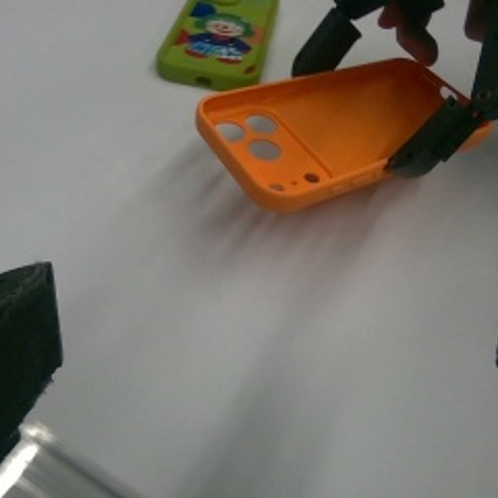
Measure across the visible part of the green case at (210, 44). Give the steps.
Actual size ≈ 7.9 cm
Opposite edges: (162, 44), (266, 44)
Apparent size = 266 - 162 = 104 px
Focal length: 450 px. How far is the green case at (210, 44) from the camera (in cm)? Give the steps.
Distance from the camera = focal length * actual size / apparent size = 450 * 7.9 / 104 = 34.2 cm
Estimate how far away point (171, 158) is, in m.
0.271
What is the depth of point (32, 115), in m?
0.281
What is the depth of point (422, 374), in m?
0.204
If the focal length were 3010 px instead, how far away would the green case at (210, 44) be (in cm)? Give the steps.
Distance from the camera = focal length * actual size / apparent size = 3010 * 7.9 / 104 = 228.6 cm
